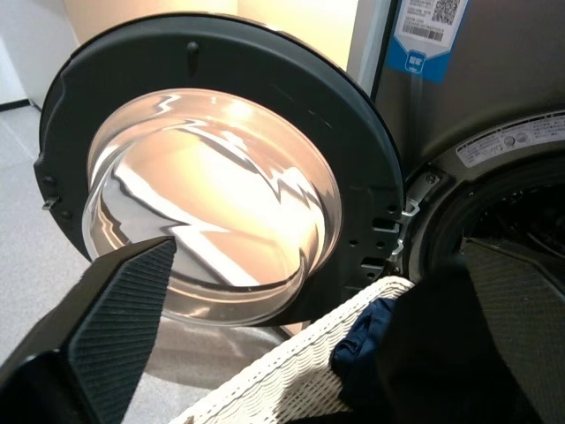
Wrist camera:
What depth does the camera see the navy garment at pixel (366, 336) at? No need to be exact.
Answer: about 39 centimeters
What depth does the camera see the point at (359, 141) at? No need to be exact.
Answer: about 33 centimeters
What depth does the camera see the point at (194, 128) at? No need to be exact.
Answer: about 31 centimeters
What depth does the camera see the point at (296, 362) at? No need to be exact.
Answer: about 35 centimeters
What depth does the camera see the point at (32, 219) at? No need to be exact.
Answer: about 101 centimeters
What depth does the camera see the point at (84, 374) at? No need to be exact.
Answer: about 6 centimeters
